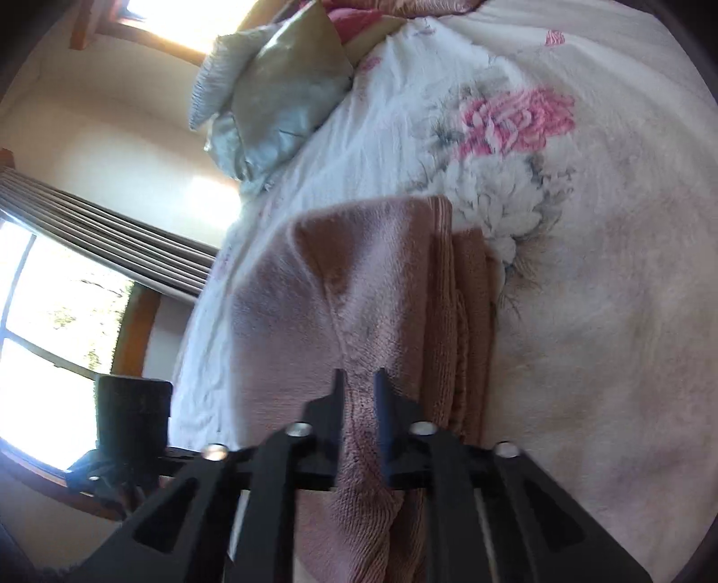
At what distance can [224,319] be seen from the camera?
588 millimetres

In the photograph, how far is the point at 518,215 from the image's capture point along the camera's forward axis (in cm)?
13.8

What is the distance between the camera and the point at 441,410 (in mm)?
109

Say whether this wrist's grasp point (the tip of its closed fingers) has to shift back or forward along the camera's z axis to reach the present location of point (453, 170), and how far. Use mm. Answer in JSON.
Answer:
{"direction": "forward", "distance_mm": 62}

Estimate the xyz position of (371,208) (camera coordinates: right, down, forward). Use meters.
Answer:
(0.007, -0.054, 0.148)

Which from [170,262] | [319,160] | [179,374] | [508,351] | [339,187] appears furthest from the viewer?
[170,262]

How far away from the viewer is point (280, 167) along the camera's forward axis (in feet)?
2.31

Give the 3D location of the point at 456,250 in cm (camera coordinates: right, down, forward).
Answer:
(5.3, -3.0, 14.2)

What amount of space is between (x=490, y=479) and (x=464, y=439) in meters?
0.06

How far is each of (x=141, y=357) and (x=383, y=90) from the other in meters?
1.64

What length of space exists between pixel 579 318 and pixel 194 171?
2.19m

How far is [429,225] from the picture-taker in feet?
0.45

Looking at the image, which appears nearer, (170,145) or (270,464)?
(270,464)

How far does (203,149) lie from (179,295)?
123.5cm

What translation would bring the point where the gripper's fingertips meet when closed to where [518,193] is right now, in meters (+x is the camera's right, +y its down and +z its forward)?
(0.099, -0.107, 0.012)

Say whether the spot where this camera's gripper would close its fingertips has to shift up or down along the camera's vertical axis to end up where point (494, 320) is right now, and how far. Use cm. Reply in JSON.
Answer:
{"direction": "up", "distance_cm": 2.8}

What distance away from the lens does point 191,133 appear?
155.5 cm

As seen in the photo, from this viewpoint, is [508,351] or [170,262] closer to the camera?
[508,351]

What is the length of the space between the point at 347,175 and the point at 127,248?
4.821 feet

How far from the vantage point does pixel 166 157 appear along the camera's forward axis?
1.40 meters

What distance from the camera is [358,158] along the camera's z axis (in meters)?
0.32

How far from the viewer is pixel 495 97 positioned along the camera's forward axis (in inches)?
6.97

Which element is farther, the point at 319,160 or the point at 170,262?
the point at 170,262

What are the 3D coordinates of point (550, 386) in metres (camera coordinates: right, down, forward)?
(0.091, 0.039, 0.104)

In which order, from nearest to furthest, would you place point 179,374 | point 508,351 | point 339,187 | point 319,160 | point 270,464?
point 270,464
point 508,351
point 339,187
point 319,160
point 179,374

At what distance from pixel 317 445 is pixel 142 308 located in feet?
5.55

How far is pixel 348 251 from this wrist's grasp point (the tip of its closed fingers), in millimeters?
69
